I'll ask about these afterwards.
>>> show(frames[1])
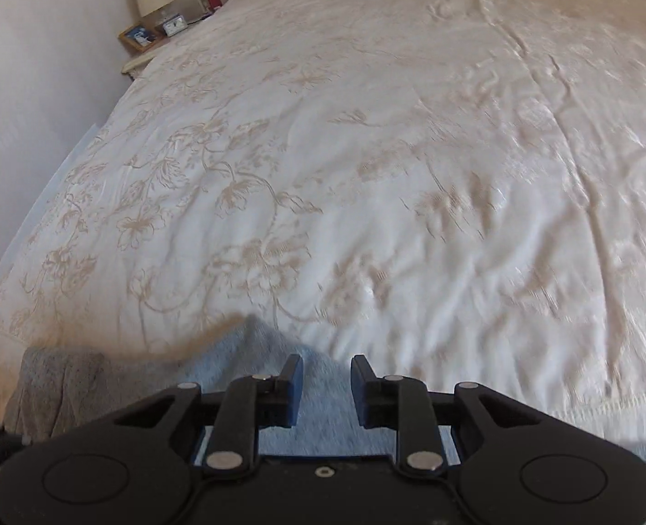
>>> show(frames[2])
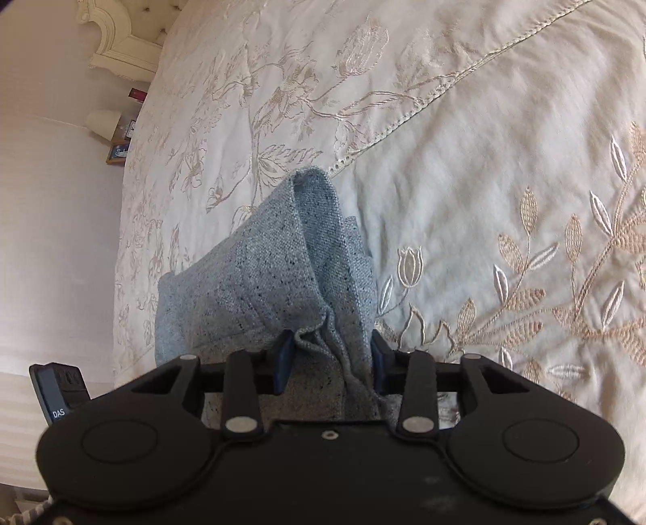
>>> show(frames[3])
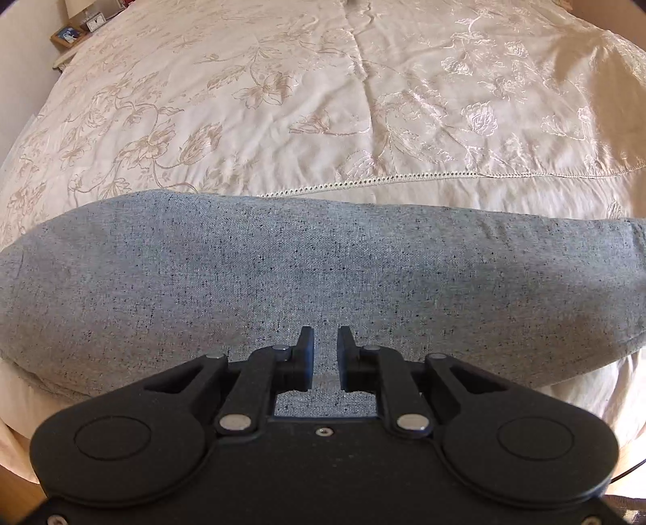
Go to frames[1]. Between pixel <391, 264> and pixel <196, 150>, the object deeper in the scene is pixel <196, 150>.
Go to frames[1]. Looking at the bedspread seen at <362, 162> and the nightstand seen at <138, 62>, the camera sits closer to the bedspread.
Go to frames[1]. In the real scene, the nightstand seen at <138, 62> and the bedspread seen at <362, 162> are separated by 161 centimetres, point to point.
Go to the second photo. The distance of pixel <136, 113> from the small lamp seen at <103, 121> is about 25 centimetres.
